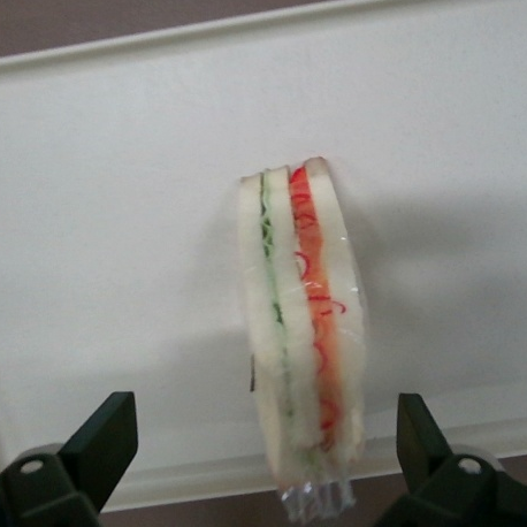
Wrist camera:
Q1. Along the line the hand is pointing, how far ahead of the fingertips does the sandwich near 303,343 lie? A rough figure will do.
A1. roughly 2 cm

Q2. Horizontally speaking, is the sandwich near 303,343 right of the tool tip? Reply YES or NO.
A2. YES

